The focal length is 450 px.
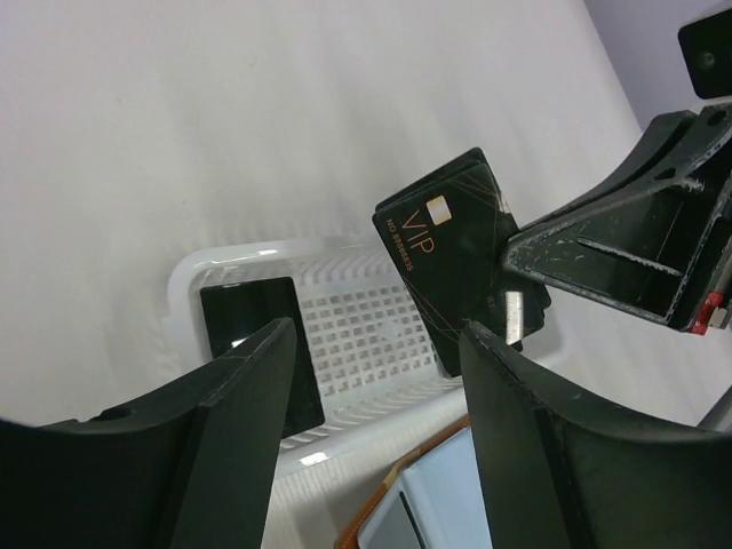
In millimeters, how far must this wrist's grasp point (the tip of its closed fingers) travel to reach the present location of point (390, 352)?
143

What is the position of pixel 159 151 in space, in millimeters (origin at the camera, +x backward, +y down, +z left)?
(-246, -69, 118)

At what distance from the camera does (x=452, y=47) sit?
1.414 feet

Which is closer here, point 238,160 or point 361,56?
point 238,160

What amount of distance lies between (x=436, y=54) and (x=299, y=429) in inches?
13.81

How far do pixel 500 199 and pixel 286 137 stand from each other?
0.160 m

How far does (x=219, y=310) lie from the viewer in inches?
9.20

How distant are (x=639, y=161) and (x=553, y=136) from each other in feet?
0.958

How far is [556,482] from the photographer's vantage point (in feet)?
0.229

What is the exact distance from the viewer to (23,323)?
0.192m

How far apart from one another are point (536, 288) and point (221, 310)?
0.159m

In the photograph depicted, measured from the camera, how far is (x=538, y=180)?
1.454 feet

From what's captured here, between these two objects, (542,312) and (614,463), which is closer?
(614,463)

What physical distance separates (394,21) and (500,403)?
1.272ft

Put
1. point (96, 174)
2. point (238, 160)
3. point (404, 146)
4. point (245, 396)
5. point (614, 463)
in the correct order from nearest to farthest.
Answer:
point (614, 463) < point (245, 396) < point (96, 174) < point (238, 160) < point (404, 146)

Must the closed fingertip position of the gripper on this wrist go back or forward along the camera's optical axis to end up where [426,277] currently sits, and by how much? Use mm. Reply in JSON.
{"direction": "forward", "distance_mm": 50}

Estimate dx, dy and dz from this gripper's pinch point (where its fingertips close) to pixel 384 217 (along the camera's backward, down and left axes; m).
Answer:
(-0.044, -0.044, -0.005)

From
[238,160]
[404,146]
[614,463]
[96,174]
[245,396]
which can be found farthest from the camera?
[404,146]

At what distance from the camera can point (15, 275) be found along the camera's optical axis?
0.196 metres

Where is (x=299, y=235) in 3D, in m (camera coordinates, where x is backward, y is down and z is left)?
(-0.278, -0.025, 0.045)

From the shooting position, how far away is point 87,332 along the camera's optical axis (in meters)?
0.204

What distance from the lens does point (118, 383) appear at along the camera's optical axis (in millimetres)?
204

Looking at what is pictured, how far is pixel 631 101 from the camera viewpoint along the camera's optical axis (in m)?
0.672

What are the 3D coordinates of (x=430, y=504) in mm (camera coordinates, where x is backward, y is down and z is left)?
(-264, 137, -35)

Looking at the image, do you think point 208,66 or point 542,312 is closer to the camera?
point 542,312

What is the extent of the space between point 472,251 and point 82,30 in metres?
0.244

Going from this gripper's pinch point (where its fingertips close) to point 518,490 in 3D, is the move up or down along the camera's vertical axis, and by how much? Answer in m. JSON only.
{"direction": "down", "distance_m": 0.023}
